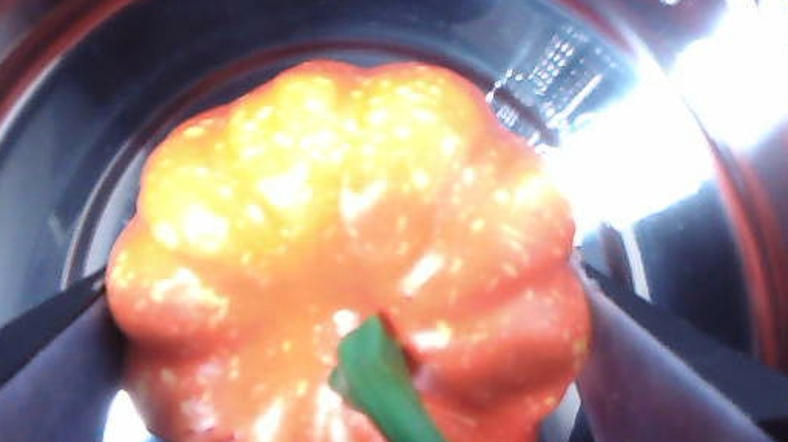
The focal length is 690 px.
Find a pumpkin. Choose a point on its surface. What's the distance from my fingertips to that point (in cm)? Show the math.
Where the fingertips would meet: pixel (349, 274), depth ≈ 13.4 cm
Pumpkin: pixel (346, 273), depth ≈ 10.7 cm
Ahead = object depth - fingertip depth = 10.7 - 13.4 = -2.7 cm
Right of the fingertips ≈ 0.0 cm
Down from the fingertips ≈ -0.5 cm
Straight-line distance = √(ahead² + right² + down²) = √((-2.7)² + 0.0² + (-0.5)²) = 2.7 cm
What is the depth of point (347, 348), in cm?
9.8
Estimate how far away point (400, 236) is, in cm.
10.6
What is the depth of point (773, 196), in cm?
14.6
